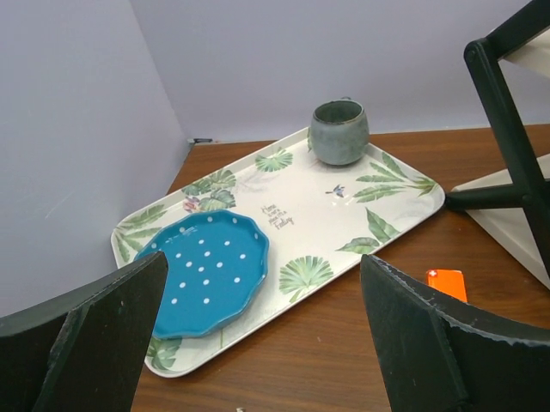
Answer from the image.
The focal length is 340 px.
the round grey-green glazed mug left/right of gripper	Right.
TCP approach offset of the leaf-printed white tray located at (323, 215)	24.0 cm.
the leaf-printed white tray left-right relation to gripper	Right.
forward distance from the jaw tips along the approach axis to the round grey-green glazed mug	34.6 cm.
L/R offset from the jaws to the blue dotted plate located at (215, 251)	8.1 cm to the left.
